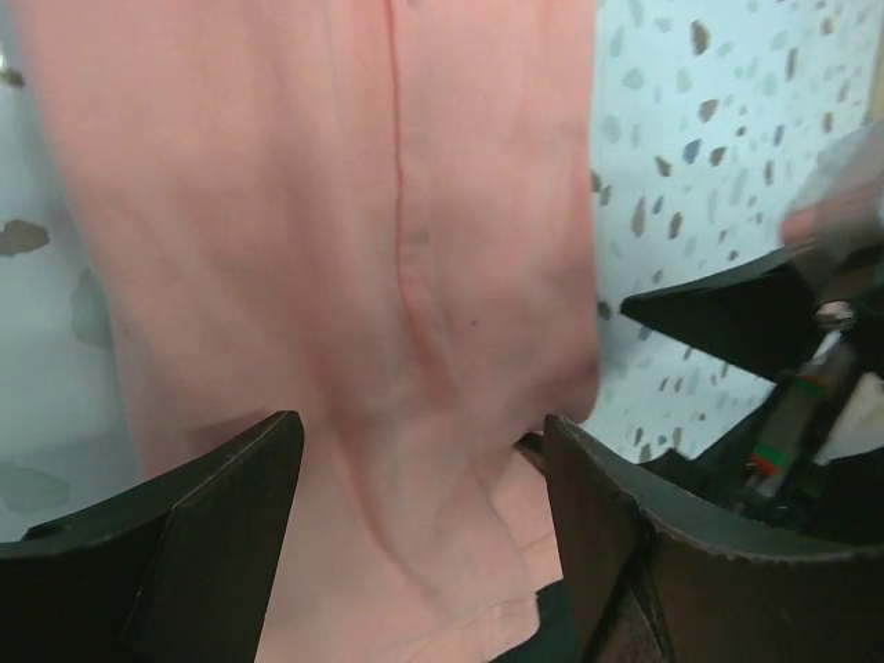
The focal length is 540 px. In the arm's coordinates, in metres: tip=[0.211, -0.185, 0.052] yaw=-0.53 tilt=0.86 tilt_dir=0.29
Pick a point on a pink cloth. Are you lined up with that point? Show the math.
Pink cloth: at (329, 194)
Spot straight below the gripper: (363, 393)
Offset right in the picture ~ -0.009 m
Offset up in the picture ~ 0.062 m
Picture right, in the arm's axes = (cos(yaw), sin(yaw)) = (cos(-0.53), sin(-0.53)) = (0.863, -0.506)
Picture up, in the arm's axes = (-sin(yaw), cos(yaw)) = (0.506, 0.863)
Move = offset right * picture right + offset up * picture up = -0.009 * (0.863, -0.506) + 0.062 * (0.506, 0.863) = (0.024, 0.058) m
Goal = tip + move = (0.211, -0.185) + (0.024, 0.058) = (0.235, -0.127) m
Distance to move = sqrt(0.024**2 + 0.058**2) = 0.063 m
Lined up (within 0.02 m)? 0.063 >= 0.02, so no
